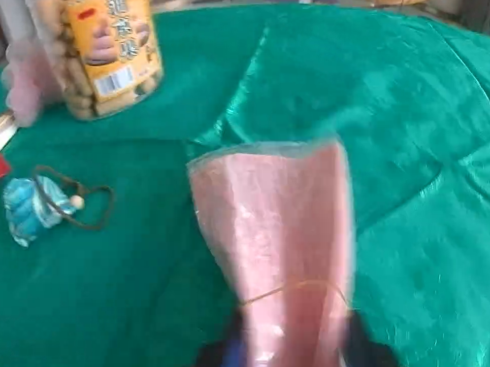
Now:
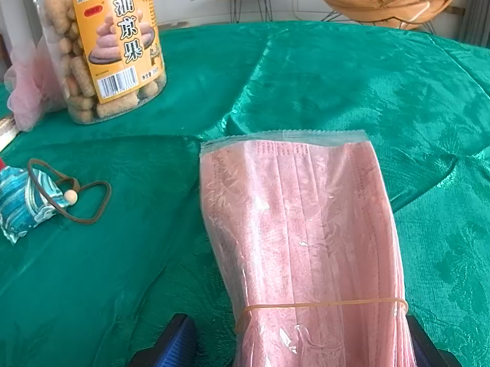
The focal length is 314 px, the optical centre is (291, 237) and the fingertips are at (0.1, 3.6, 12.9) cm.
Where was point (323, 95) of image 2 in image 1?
[317, 93]
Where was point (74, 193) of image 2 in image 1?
[80, 198]
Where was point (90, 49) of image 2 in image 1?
[85, 52]
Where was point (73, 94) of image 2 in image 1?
[72, 93]
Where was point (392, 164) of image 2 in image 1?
[378, 170]
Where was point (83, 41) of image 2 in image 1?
[78, 43]
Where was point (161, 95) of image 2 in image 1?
[158, 90]
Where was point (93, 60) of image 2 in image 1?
[90, 62]
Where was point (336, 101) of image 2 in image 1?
[330, 99]
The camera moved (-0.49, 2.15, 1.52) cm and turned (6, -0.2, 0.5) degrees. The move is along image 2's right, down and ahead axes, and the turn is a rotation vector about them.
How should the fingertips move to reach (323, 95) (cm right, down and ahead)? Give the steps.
Same point in image 1: (317, 93)
Lens distortion: significant, but it mostly cancels in the depth
Without the rotation = (317, 93) rotated by (-6, 0.2, -0.5) degrees = (316, 131)
Shift in y = 131 - 95 = 36 px
Pixels from centre = 131 - 237 = -106 px
Depth = (focal length * move down - pixels from centre * move ahead) / shift = (314 * 2.15 - (-106) * 1.52) / 36 = (675.1 - (-161.12)) / 36 = 836.22 / 36 = 23.2 cm
Right of the camera: about 2.5 cm
Down from the camera: about -11.3 cm
Offset = (right, down, depth) - fingertips = (2.5, -11.3, 23.2) - (0.1, 3.6, 12.9) = (2.4, -14.9, 10.3) cm
Between the fingers? no
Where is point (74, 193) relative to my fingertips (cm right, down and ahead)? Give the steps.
Same point in image 1: (80, 198)
Lens distortion: significant, but it mostly cancels in the depth
Without the rotation = (80, 198) rotated by (-6, 0.2, -0.5) degrees = (83, 233)
Shift in y = 233 - 193 = 40 px
Pixels from centre = 233 - 237 = -4 px
Depth = (focal length * move down - pixels from centre * move ahead) / shift = (314 * 2.15 - (-4) * 1.52) / 40 = (675.1 - (-6.08)) / 40 = 681.18 / 40 = 17.0 cm
Right of the camera: about -14.3 cm
Down from the camera: about -2.9 cm
Offset = (right, down, depth) - fingertips = (-14.3, -2.9, 17.0) - (0.1, 3.6, 12.9) = (-14.4, -6.5, 4.1) cm
Between the fingers? no
